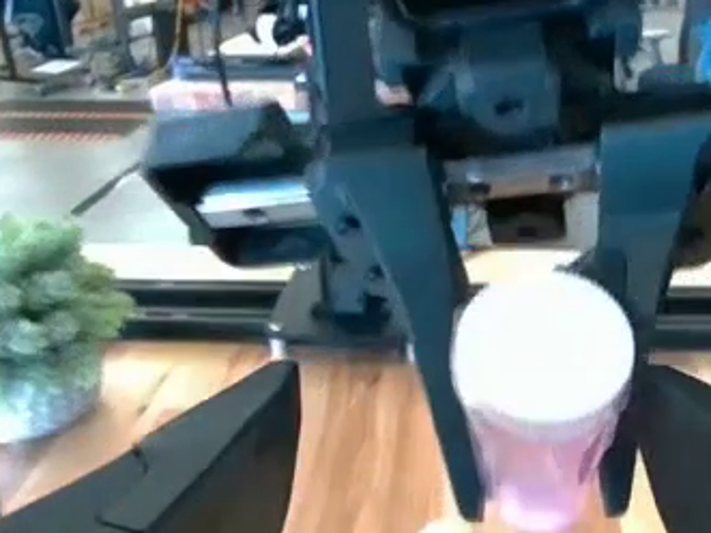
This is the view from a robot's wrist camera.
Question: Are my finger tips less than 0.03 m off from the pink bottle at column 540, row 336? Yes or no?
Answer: yes

